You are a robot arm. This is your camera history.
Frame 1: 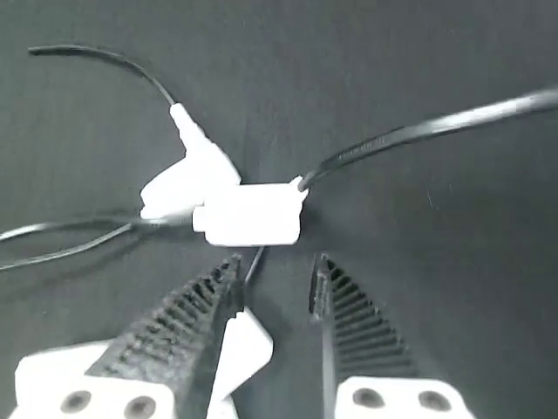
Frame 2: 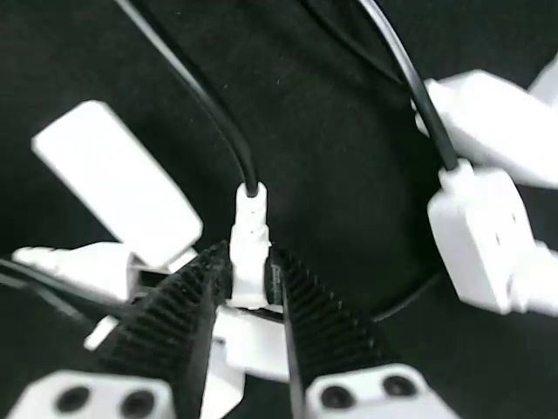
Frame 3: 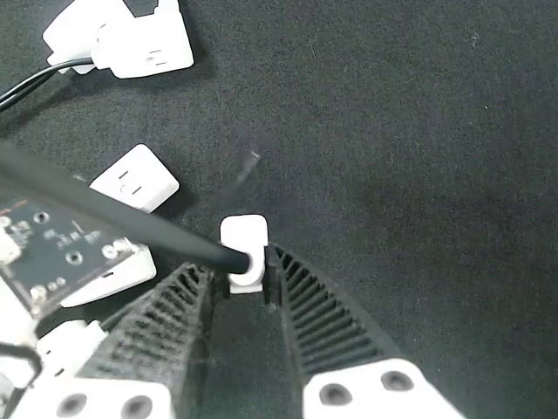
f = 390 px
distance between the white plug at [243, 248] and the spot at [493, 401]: 17.4 centimeters
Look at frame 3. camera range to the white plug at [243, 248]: 12.6 centimeters
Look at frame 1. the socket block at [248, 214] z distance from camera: 19.9 centimeters
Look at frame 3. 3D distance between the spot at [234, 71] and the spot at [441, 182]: 14.1 centimeters
